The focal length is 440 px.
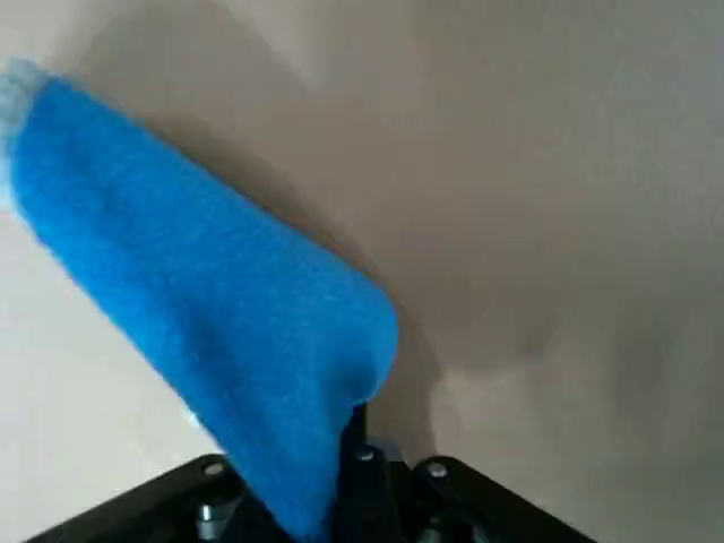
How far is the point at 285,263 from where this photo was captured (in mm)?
100

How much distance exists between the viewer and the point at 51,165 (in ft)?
0.313

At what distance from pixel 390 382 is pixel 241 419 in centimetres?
7.0

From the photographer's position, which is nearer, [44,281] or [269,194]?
[269,194]

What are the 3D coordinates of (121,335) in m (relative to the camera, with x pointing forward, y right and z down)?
(0.150, -0.083, 0.020)

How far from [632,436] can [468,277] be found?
9.0 centimetres

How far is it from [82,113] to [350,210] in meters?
0.065

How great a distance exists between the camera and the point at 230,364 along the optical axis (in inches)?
3.56

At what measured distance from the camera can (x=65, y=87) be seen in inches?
3.93

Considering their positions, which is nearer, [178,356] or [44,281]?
[178,356]

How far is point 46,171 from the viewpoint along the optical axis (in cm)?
9.5

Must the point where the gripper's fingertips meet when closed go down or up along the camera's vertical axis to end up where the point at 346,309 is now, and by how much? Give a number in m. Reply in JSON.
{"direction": "up", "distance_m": 0.043}

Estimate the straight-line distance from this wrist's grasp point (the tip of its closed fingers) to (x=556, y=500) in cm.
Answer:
9.9

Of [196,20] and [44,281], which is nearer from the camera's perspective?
[196,20]

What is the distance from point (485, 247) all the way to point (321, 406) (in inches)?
2.27

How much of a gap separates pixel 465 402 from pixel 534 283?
53mm

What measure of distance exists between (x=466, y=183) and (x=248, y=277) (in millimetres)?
56

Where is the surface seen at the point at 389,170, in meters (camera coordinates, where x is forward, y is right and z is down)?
(0.105, 0.006, -0.026)

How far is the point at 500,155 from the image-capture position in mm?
100

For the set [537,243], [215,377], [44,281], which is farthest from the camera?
[44,281]

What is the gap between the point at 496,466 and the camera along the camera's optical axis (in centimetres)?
17.0

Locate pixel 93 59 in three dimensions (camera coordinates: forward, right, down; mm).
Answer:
(98, -61, -49)

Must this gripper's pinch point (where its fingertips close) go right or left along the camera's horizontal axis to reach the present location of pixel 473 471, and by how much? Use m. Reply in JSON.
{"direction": "right", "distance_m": 0.034}

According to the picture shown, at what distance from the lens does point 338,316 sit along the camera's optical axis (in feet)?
0.344

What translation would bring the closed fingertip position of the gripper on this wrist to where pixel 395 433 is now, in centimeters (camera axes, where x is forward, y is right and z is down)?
(0.9, 2.0, 0.8)

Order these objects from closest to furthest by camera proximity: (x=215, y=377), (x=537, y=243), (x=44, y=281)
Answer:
1. (x=215, y=377)
2. (x=537, y=243)
3. (x=44, y=281)

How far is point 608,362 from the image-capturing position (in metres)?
0.133
